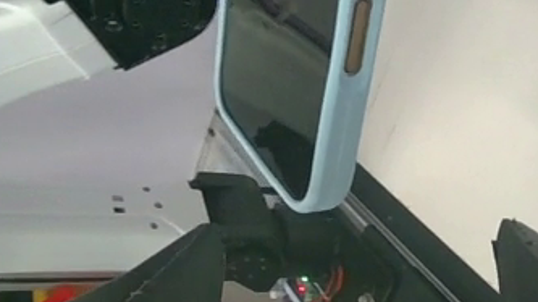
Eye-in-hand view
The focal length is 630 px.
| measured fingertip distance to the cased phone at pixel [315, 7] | 57 millimetres. |
